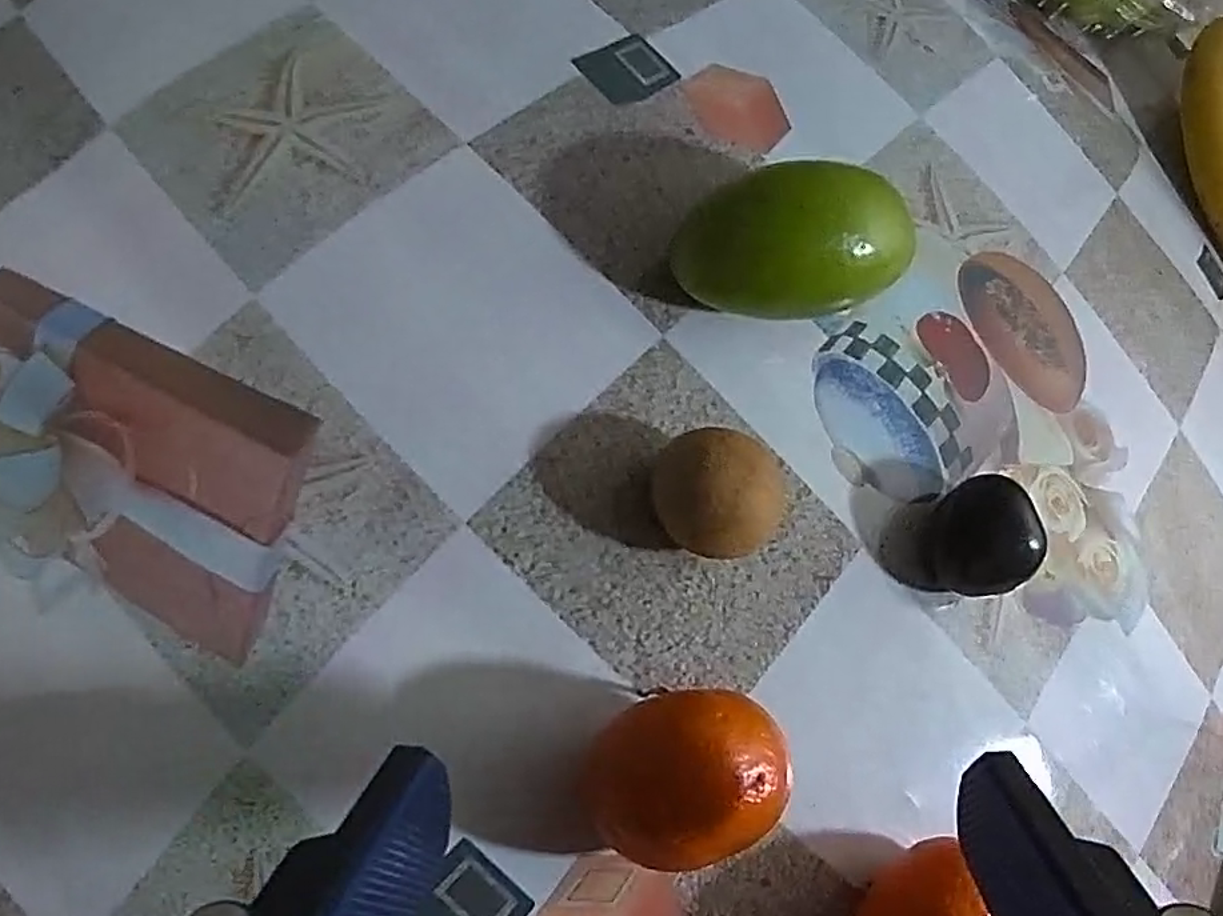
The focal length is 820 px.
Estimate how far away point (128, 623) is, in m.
0.128
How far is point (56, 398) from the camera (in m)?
0.128
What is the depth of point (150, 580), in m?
0.131
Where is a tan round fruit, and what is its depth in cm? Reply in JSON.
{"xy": [718, 479], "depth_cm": 15.6}
